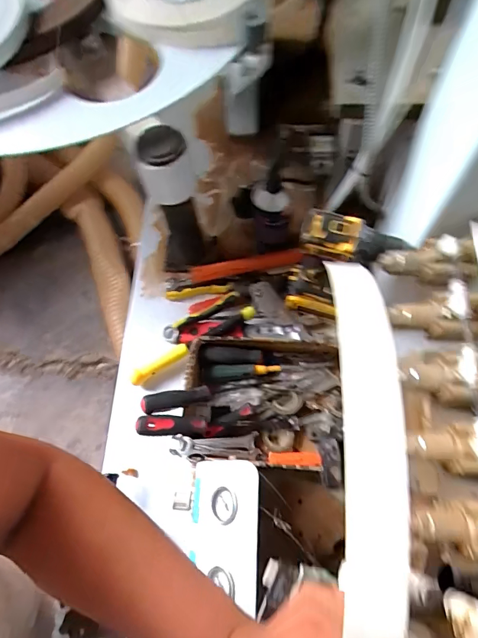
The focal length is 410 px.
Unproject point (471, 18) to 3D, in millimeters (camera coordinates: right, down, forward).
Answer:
(248, -321, 439)

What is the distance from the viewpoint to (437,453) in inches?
16.25

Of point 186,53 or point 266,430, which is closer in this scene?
point 186,53

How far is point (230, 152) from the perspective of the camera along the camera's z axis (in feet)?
2.970

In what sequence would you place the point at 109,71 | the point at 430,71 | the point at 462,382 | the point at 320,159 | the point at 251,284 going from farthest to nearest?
the point at 251,284 > the point at 320,159 > the point at 109,71 > the point at 430,71 > the point at 462,382

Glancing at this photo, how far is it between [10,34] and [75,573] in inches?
27.07

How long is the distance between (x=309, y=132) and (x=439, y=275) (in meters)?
0.381

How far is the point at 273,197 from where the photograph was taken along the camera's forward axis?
2.200 ft

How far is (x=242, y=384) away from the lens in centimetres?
71.2

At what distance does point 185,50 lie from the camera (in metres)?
0.534

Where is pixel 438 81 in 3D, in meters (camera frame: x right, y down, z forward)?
(0.258, -0.307, 0.532)

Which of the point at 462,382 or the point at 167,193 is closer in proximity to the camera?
the point at 462,382

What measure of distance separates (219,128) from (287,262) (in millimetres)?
361

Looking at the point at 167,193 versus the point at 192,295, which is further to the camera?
the point at 192,295

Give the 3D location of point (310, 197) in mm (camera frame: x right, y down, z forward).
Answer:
(152, -257, 870)

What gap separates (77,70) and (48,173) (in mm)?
911

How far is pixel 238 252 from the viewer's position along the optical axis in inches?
31.08

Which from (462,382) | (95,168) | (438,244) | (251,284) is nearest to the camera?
(462,382)

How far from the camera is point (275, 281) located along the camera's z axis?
802 millimetres

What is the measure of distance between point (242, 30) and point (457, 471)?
0.600 m

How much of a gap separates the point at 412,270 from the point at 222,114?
603 millimetres

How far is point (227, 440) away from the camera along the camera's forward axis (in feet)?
2.197

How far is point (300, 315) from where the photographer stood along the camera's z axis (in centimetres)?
76.4
